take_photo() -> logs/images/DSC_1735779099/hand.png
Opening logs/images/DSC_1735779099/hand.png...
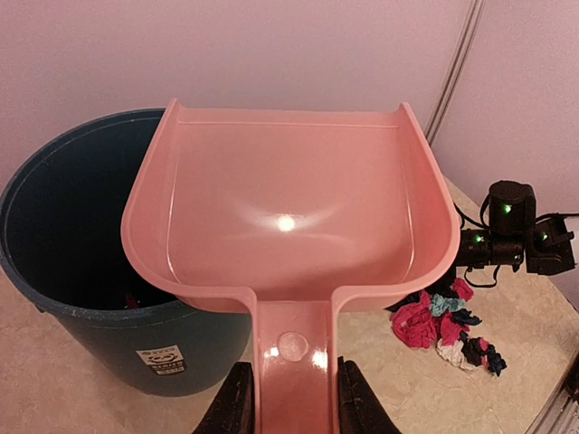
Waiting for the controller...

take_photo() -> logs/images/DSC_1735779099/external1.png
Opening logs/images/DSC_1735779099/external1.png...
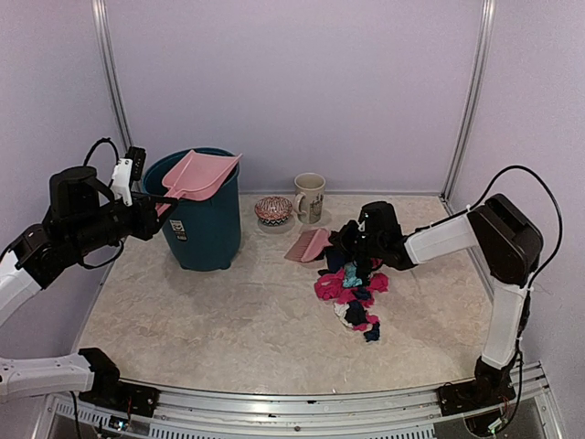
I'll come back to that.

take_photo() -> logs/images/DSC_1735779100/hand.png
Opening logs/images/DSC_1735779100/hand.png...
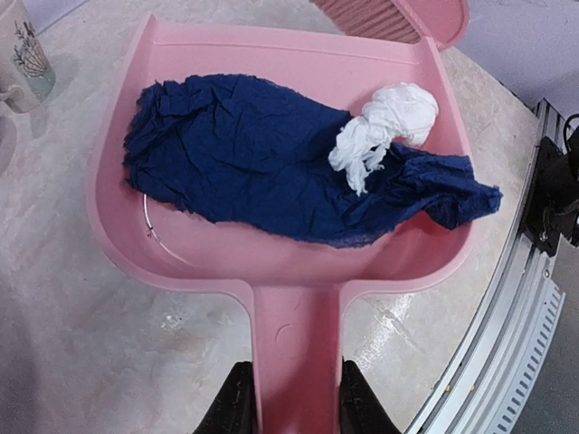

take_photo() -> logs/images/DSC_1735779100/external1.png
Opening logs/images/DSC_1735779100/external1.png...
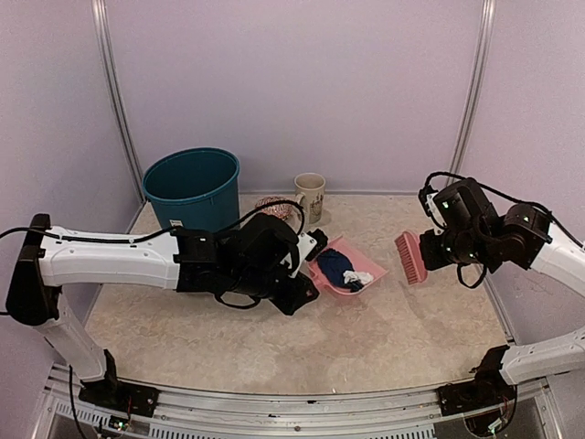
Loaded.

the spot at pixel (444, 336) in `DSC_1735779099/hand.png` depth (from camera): 442 millimeters
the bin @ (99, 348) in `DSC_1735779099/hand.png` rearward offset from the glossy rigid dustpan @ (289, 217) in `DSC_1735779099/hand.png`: 34 millimeters
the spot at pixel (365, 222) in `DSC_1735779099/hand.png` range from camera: 153 millimeters
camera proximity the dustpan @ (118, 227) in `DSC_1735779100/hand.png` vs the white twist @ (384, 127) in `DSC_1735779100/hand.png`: the dustpan
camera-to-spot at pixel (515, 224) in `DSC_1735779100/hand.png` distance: 323 millimeters
